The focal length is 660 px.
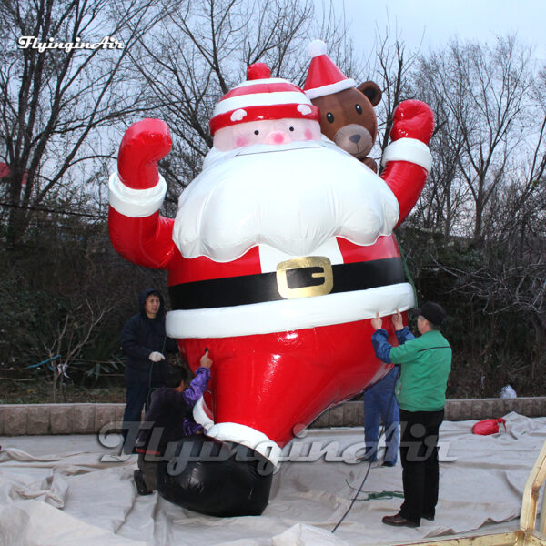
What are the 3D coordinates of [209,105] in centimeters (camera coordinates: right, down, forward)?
(-91, -241, 951)

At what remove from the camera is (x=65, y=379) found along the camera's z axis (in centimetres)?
794

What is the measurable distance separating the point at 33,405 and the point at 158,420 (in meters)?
2.58

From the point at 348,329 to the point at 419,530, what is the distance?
43.0 inches

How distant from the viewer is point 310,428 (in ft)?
20.6

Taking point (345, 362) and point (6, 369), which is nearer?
point (345, 362)

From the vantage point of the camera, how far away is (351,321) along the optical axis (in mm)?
3377

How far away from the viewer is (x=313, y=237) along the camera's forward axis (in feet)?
10.8

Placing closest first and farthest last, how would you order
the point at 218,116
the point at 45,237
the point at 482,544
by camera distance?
the point at 482,544 → the point at 218,116 → the point at 45,237

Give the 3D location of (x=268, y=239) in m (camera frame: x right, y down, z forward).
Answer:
(-0.02, -0.17, 3.32)

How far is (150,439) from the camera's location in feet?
12.2

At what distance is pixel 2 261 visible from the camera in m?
8.75

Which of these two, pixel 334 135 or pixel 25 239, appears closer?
pixel 334 135

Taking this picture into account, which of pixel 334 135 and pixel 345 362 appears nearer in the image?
pixel 345 362

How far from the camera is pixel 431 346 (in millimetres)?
3441

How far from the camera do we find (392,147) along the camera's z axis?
13.7 ft

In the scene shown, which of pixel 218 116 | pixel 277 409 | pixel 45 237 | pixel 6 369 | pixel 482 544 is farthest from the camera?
pixel 45 237

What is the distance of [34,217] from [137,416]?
5.21m

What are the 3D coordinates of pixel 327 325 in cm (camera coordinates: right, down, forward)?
(27, 26, 332)

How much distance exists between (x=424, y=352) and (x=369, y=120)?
1603 millimetres

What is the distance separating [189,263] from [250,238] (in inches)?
17.0

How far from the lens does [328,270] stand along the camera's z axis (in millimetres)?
3355

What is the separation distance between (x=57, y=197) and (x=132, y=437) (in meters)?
5.84
